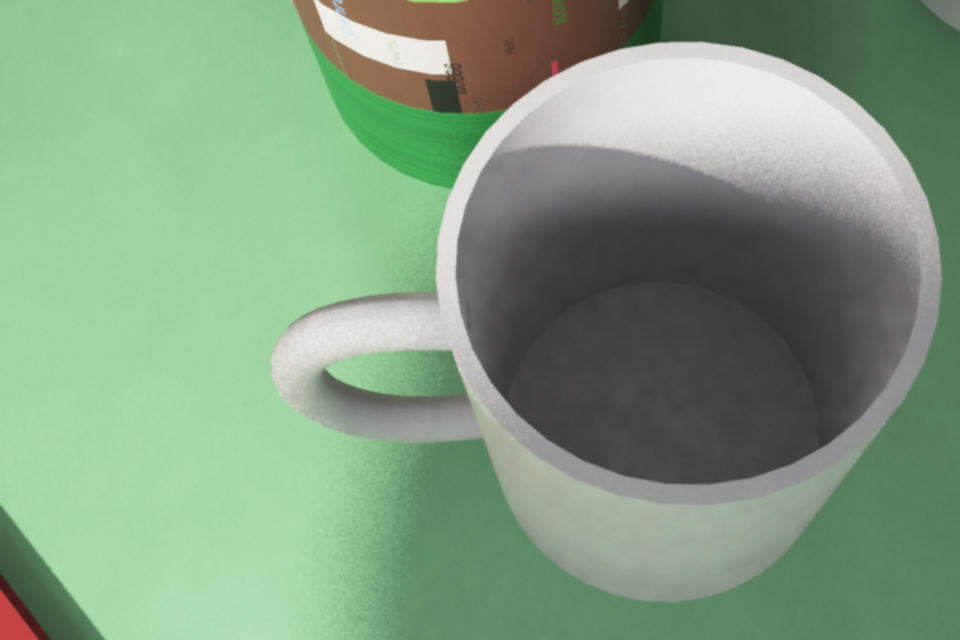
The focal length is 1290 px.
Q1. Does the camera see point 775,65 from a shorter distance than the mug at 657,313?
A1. Yes.

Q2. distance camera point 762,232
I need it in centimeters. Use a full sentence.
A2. The range from the camera to point 762,232 is 26.1 cm.

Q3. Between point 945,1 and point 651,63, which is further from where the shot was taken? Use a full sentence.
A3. As for point 651,63 and point 945,1, the farther away is point 945,1.

